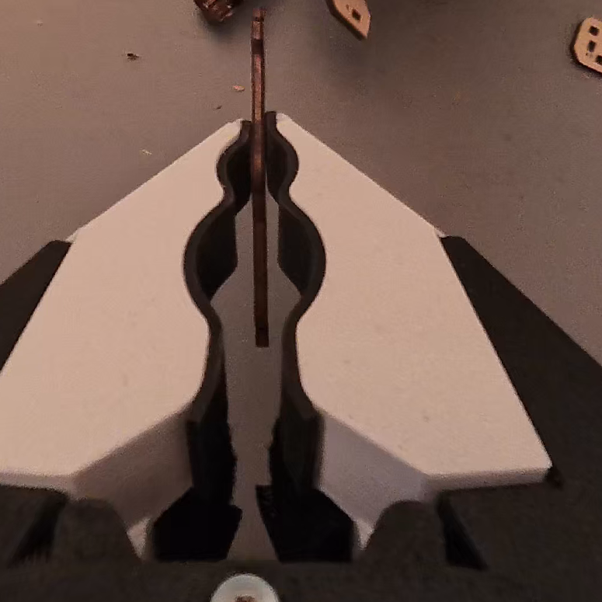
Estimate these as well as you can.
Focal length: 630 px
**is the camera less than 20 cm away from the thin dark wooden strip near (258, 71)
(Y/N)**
Y

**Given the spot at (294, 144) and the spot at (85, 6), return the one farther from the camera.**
the spot at (85, 6)

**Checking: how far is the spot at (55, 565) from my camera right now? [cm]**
~5.9 cm

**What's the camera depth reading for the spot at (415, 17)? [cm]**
~22.2 cm

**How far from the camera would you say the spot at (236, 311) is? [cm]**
~23.0 cm

